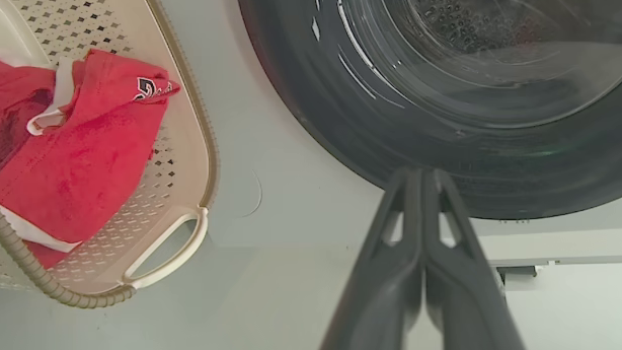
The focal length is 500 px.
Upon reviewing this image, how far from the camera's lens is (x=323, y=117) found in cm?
46.9

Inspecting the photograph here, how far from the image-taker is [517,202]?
17.63 inches

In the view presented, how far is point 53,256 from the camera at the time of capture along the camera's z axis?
16.02 inches

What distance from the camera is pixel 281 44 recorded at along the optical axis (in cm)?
44.0

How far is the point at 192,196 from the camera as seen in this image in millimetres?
456

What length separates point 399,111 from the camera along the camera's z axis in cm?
46.7

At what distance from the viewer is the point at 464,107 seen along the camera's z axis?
462 millimetres
